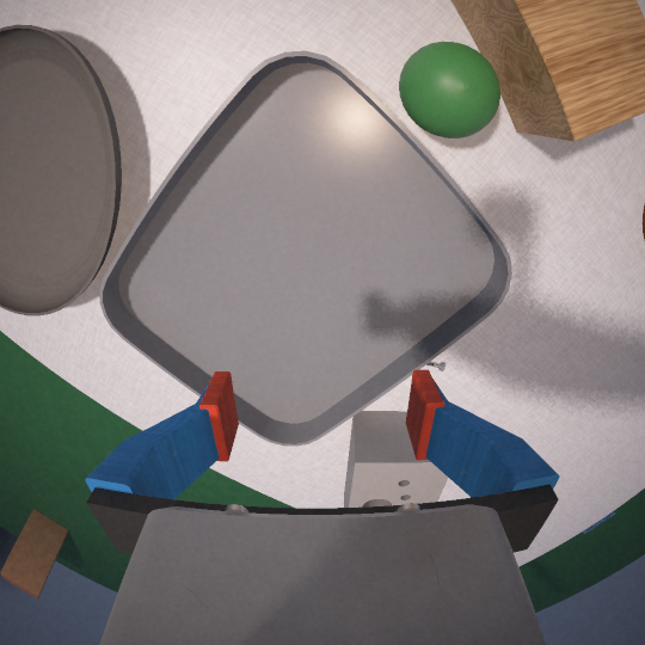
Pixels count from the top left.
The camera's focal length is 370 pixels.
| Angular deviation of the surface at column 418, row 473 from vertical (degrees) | 90 deg |
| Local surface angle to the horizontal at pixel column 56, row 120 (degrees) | 0 deg |
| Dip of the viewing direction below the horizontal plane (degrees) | 59 deg |
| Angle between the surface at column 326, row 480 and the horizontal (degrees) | 0 deg |
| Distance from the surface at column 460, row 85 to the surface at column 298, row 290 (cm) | 17 centimetres |
